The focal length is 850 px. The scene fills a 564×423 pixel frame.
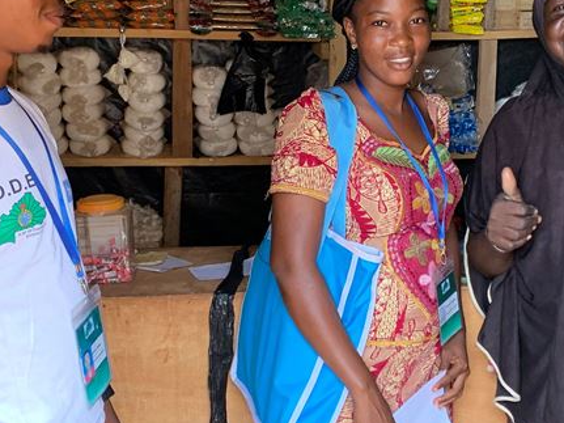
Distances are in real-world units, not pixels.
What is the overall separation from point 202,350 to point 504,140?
87 centimetres

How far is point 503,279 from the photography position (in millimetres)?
1769

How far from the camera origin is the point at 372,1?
1.60 metres

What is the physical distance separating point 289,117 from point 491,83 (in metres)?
2.30

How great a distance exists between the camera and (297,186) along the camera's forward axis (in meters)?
1.53

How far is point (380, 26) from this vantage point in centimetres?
161

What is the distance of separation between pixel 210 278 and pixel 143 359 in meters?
0.25

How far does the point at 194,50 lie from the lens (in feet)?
12.3

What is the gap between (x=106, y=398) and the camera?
152cm

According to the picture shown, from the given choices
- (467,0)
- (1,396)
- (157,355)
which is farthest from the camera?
(467,0)

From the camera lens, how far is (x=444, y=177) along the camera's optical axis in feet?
5.70

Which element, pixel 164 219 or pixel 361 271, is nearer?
pixel 361 271

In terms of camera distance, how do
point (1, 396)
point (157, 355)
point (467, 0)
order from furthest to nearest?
point (467, 0), point (157, 355), point (1, 396)

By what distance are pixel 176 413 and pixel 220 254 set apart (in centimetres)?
45

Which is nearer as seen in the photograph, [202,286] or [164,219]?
[202,286]

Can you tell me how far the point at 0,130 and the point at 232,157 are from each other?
250 cm

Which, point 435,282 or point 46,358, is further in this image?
point 435,282

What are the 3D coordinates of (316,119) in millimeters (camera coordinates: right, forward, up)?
(64, 1588, 171)

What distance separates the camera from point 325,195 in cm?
154

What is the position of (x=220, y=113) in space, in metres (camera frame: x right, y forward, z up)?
(-0.26, 3.64, 0.42)

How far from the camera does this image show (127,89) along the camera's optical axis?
362cm

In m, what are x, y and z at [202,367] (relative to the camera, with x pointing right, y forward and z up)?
(-0.19, 2.09, -0.37)

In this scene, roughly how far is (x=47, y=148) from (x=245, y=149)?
2.36 metres
